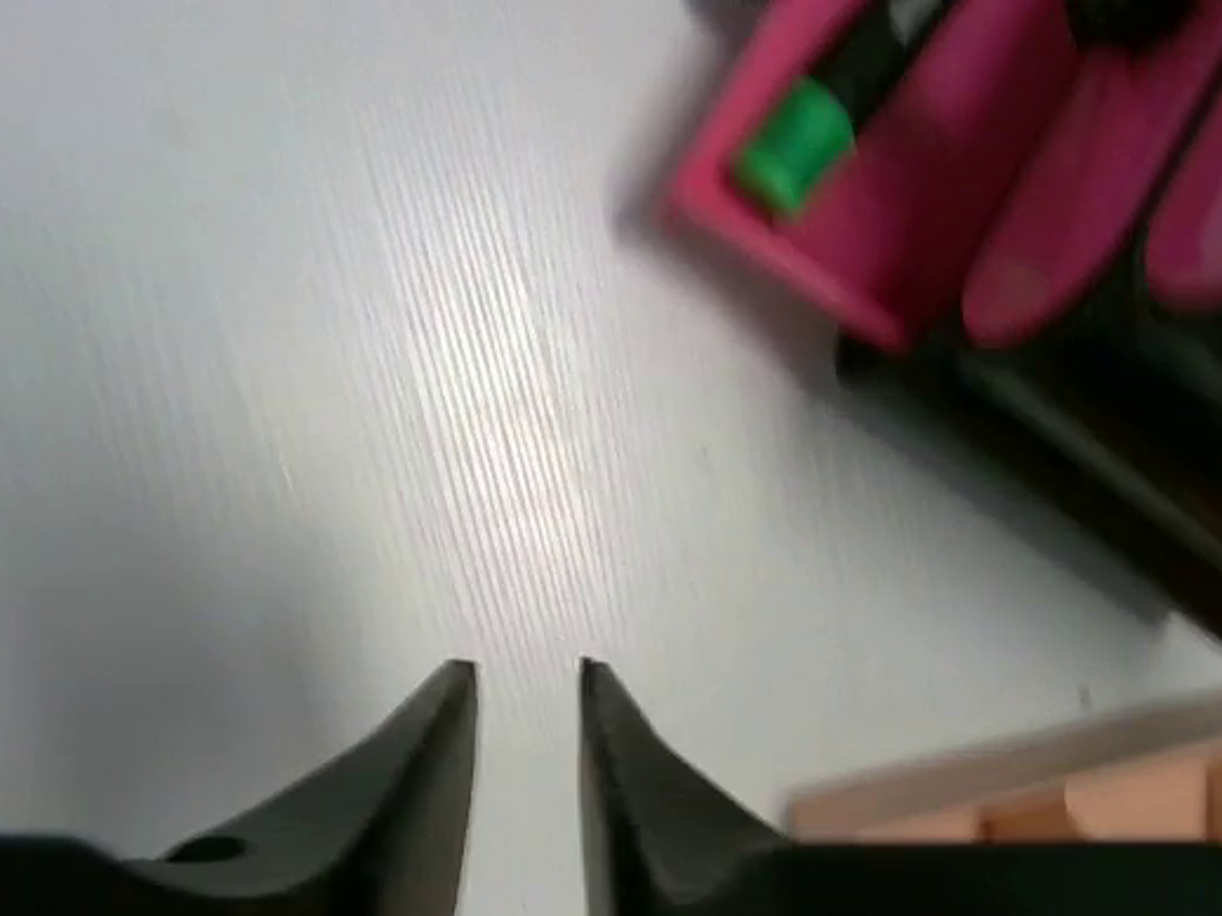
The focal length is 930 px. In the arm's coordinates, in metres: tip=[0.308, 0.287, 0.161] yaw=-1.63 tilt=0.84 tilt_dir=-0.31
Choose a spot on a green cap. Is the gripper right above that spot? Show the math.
Green cap: at (804, 140)
Spot straight below the gripper: (424, 593)
Error right in the picture ≈ 0.111 m
Error up in the picture ≈ 0.139 m
Picture right, in the arm's axes = (cos(yaw), sin(yaw)) = (cos(-1.63), sin(-1.63)) = (-0.059, -0.998)
Picture up, in the arm's axes = (-sin(yaw), cos(yaw)) = (0.998, -0.059)
Move = error right × picture right + error up × picture up = 0.111 × (-0.059, -0.998) + 0.139 × (0.998, -0.059) = (0.132, -0.119) m
Goal = tip + move = (0.308, 0.287) + (0.132, -0.119) = (0.440, 0.168) m
Distance to move = √(0.132² + (-0.119)²) = 0.178 m
Lined up (within 0.02 m)? 0.178 ≥ 0.02, so no
